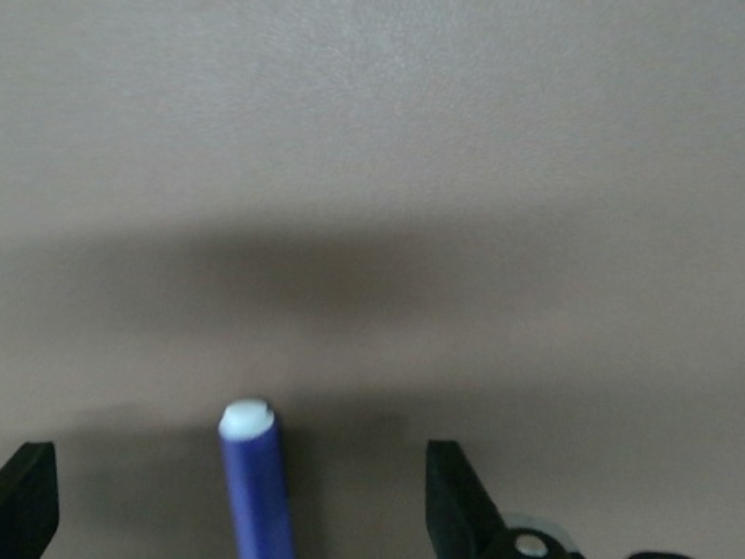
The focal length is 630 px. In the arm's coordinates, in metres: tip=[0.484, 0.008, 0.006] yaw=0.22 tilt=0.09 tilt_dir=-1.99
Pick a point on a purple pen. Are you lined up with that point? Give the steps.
Purple pen: pixel (259, 504)
Going straight down, the gripper lands at: (242, 456)
Offset right in the image ≈ 0.005 m
Offset up in the image ≈ -0.011 m
Image right, in the arm's axes = (cos(yaw), sin(yaw)) = (cos(0.22), sin(0.22)) = (0.976, 0.218)
Image up, in the arm's axes = (-sin(yaw), cos(yaw)) = (-0.218, 0.976)
Move = offset right × image right + offset up × image up = 0.005 × (0.976, 0.218) + (-0.011) × (-0.218, 0.976) = (0.007, -0.010) m
New position = tip + move = (0.484, 0.008) + (0.007, -0.010) = (0.491, -0.002) m
Length of the move = √(0.007² + (-0.010)²) = 0.012 m
Lined up (within 0.02 m)? 0.012 < 0.02, so yes
